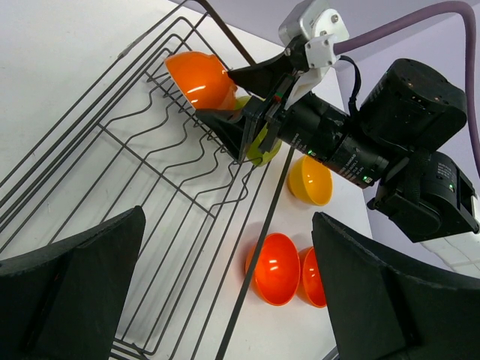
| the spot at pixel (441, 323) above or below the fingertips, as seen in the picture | below |
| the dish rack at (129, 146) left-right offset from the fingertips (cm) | left by 14 |
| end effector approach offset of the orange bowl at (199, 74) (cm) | 24 |
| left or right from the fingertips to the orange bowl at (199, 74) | left |
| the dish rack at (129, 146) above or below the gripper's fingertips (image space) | above |
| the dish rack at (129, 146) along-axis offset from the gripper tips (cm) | 20 |
